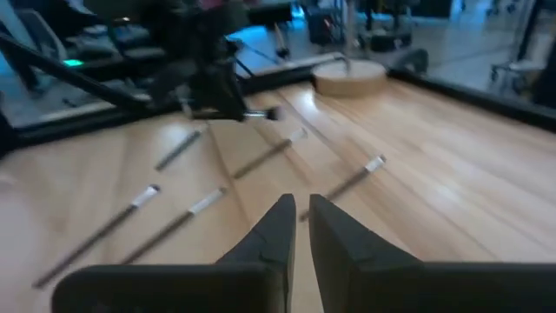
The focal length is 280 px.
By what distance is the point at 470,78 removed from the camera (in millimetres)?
2662

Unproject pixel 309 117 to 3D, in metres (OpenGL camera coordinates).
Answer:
(0.056, 0.065, -0.461)

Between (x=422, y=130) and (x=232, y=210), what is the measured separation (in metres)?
0.28

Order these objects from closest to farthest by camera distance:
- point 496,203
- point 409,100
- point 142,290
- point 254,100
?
point 142,290 → point 496,203 → point 409,100 → point 254,100

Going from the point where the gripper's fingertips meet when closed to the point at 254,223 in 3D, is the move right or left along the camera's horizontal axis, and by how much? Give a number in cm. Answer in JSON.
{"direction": "left", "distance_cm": 3.0}

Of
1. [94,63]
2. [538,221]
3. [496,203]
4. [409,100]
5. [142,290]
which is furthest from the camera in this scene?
[94,63]

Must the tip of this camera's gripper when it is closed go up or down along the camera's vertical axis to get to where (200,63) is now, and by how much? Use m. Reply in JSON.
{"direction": "up", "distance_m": 0.126}

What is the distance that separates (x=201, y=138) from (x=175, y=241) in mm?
207

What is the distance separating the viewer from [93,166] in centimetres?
40.1

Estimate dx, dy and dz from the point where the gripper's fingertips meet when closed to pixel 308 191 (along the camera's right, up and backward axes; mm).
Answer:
(25, -18, -193)

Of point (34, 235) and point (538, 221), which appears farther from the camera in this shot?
point (34, 235)

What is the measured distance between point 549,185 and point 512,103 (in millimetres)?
171

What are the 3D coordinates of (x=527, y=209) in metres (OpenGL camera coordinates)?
(0.226, -0.046, -0.250)

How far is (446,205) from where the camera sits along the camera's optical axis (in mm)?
264

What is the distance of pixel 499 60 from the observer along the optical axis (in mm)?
2988

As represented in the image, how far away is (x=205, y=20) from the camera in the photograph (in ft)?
1.05

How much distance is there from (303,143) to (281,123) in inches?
3.07

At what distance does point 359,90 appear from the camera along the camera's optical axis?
20.08 inches

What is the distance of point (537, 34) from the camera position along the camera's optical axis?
2551mm

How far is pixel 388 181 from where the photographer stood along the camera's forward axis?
0.30 meters

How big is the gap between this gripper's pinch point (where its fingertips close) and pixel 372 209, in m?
0.18

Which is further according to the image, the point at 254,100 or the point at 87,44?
the point at 87,44

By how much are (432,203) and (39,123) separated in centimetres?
64.9

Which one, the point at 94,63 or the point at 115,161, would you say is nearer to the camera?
the point at 115,161

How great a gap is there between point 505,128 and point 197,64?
0.40 m

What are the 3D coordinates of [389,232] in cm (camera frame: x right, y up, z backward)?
(9.9, -6.5, -24.4)

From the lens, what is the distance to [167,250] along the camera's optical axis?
10.01 inches
